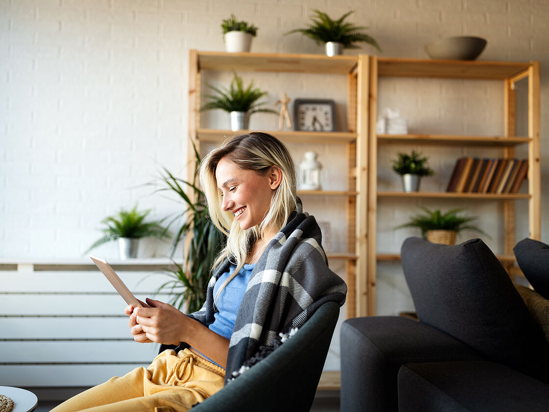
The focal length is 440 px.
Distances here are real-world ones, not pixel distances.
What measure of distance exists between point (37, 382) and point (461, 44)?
3213 millimetres

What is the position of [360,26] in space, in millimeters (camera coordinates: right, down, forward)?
(592, -1245, 3052)

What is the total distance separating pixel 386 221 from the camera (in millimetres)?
3036

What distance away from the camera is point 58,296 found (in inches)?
95.9

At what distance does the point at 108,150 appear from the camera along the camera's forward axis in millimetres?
2831

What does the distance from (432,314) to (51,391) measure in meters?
2.23

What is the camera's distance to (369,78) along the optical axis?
2792mm

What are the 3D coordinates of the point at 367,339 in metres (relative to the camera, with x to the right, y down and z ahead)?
(0.33, 0.48, 1.58)

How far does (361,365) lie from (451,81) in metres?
2.28

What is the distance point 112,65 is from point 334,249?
6.28 feet

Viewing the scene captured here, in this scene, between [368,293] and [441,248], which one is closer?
[441,248]

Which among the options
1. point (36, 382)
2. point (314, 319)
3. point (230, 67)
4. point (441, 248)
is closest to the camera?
point (314, 319)

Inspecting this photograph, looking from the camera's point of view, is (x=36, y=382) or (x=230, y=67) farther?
(x=230, y=67)

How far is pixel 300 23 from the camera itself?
299cm

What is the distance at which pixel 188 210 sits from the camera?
2341 millimetres

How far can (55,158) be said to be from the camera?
2.78 meters

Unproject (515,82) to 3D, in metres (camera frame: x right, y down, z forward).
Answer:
(1.66, -0.85, 3.07)

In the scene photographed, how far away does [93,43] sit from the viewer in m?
2.85

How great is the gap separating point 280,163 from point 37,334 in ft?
6.35

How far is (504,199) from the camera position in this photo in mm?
3089

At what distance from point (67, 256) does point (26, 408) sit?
1.51 meters

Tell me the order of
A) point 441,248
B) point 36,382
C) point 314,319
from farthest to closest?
1. point 36,382
2. point 441,248
3. point 314,319

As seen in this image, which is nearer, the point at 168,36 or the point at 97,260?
the point at 97,260
